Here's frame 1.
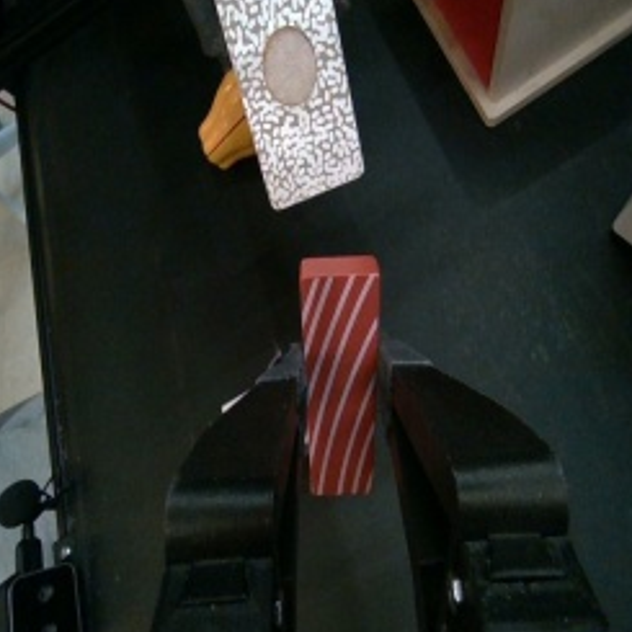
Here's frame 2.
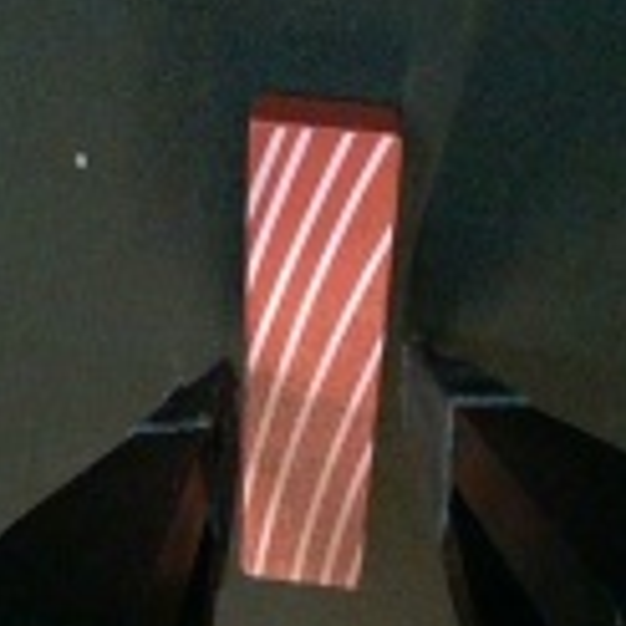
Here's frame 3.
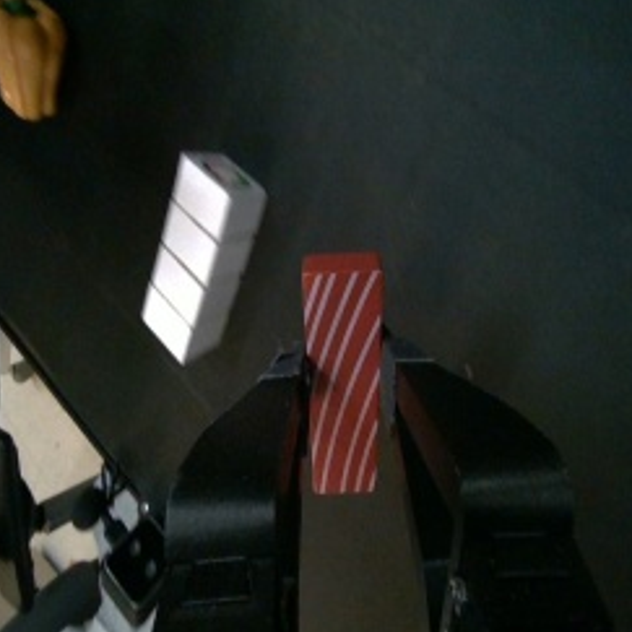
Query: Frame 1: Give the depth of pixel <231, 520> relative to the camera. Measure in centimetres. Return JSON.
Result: {"result_cm": 7.2}
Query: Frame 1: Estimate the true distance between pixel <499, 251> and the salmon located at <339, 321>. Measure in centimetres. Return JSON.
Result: {"result_cm": 22.1}
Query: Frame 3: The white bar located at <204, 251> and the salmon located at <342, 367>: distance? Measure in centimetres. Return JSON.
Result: {"result_cm": 14.9}
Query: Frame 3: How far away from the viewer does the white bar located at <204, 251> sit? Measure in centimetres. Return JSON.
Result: {"result_cm": 24.8}
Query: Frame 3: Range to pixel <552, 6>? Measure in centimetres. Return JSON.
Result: {"result_cm": 17.0}
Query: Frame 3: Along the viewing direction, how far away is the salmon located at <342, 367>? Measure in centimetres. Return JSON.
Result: {"result_cm": 12.6}
